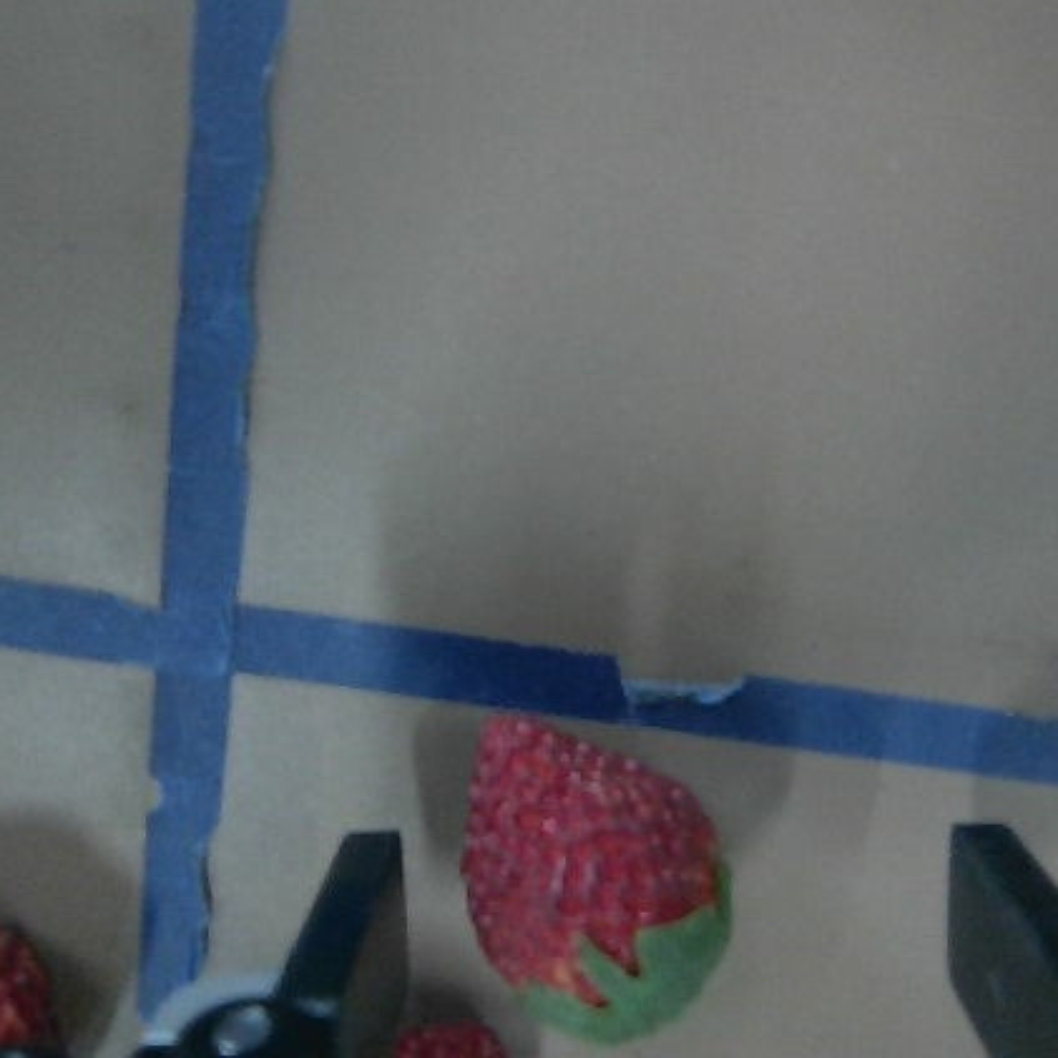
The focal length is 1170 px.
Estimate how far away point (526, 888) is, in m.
0.13
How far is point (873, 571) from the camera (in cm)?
14.6
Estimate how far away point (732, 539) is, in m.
0.14
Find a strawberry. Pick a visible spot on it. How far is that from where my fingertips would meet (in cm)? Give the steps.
Where the fingertips would meet: pixel (672, 879), depth ≈ 16.0 cm
Strawberry: pixel (599, 905), depth ≈ 12.9 cm
Forward = object depth − fingertip depth = 12.9 − 16.0 = -3.1 cm
Right of the fingertips ≈ -1.1 cm
Down from the fingertips ≈ -0.8 cm
Distance = √(forward² + right² + down²) = √((-3.1)² + (-1.1)² + (-0.8)²) = 3.4 cm
